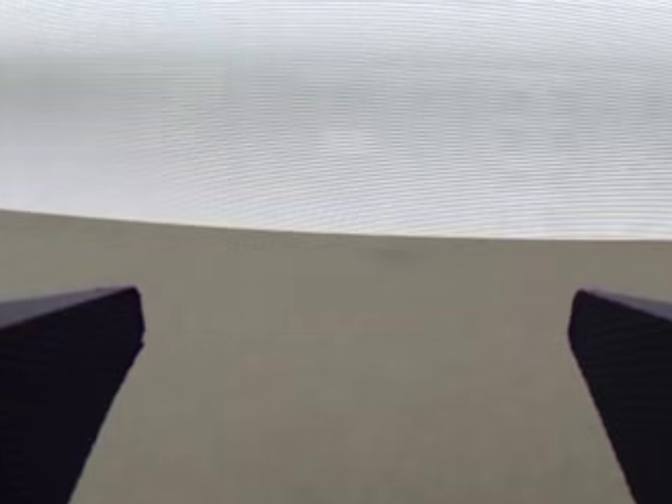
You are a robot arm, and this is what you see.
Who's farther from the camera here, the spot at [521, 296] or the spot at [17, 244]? the spot at [17, 244]
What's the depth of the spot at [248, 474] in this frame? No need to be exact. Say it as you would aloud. thirty centimetres
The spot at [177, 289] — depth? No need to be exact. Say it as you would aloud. forty-eight centimetres
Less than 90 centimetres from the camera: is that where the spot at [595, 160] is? yes
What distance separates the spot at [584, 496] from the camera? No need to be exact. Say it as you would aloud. twenty-eight centimetres
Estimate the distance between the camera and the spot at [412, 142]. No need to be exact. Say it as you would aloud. sixty-three centimetres
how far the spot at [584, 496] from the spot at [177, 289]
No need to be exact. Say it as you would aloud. thirty centimetres
